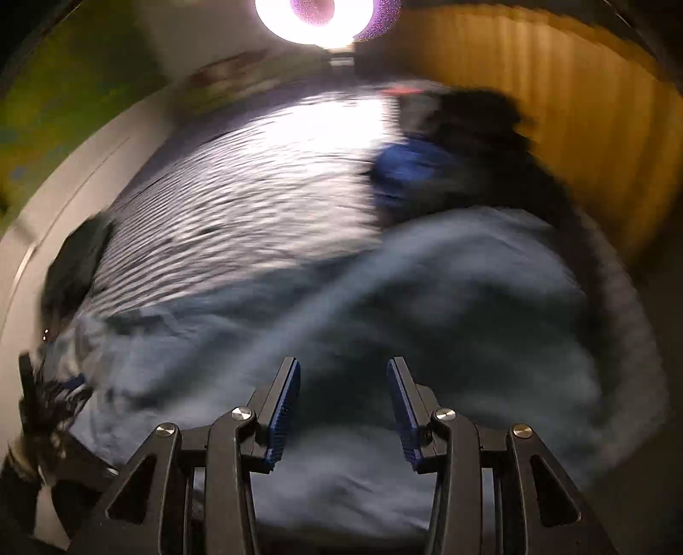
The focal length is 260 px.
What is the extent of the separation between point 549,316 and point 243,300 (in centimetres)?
29.0

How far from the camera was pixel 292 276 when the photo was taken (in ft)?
0.866

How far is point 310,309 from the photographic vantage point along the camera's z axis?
22.3cm

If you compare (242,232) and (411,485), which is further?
(242,232)

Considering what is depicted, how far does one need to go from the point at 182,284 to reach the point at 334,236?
9.00 inches

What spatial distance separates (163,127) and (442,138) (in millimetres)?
1783

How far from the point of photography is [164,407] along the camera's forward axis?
0.711ft

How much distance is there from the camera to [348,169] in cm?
36.4

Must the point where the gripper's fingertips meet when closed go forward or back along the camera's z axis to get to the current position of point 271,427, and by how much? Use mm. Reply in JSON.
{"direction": "back", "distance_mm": 57}

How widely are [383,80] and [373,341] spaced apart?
0.897 metres

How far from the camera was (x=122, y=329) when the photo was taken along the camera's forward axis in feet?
1.004

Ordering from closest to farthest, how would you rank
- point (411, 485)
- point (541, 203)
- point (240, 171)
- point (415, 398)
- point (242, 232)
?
point (415, 398) → point (411, 485) → point (541, 203) → point (242, 232) → point (240, 171)

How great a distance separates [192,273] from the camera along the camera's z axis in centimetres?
33.5

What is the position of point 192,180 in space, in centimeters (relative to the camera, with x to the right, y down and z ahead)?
(-37.1, -28.1, 52.9)

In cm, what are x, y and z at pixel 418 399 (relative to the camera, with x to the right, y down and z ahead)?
(2.7, 3.7, 8.5)

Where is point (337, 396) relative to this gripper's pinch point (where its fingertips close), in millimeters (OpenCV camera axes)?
(-5, 35, 47)

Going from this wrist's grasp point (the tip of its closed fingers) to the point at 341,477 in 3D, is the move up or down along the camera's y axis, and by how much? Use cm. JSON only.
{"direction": "down", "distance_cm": 9.1}

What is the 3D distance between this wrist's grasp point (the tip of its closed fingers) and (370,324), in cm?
6.8

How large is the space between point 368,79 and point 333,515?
108.0 cm

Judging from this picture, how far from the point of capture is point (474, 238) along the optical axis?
20.7 centimetres

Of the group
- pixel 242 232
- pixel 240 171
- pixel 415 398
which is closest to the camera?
pixel 415 398

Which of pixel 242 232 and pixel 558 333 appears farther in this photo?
pixel 242 232

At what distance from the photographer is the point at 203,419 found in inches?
7.75

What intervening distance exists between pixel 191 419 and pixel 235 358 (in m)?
0.080

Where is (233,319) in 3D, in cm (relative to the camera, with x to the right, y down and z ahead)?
(-11.4, 2.6, 25.6)

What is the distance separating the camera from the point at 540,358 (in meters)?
0.152

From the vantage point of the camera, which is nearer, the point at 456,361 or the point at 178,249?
the point at 456,361
